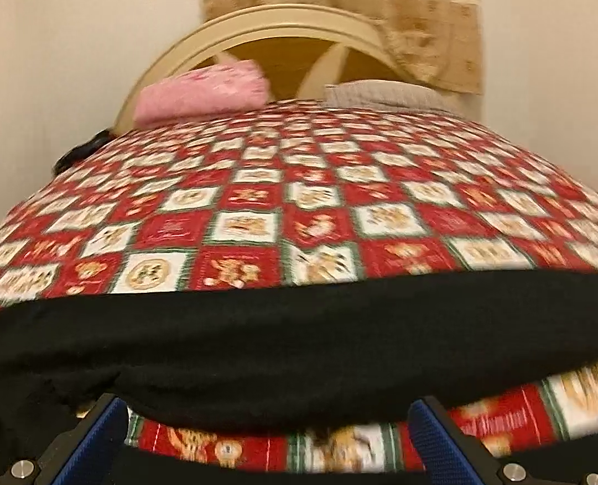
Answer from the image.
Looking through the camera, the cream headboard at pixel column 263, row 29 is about 1440 mm away.
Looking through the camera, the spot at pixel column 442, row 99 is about 1348 mm away.
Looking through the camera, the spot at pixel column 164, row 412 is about 176 mm away.
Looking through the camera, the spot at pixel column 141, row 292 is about 289 mm away.
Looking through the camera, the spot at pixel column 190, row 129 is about 1139 mm away.
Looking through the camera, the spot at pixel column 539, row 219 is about 417 mm away.
